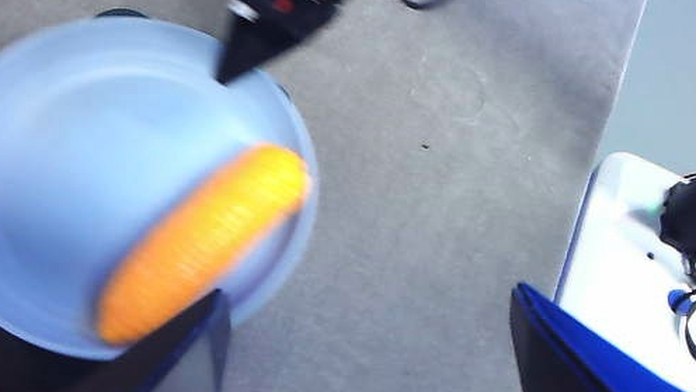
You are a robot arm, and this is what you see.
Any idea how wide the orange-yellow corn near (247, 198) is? It's about 0.048 metres across.
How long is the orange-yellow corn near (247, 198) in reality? 0.147 metres end to end.
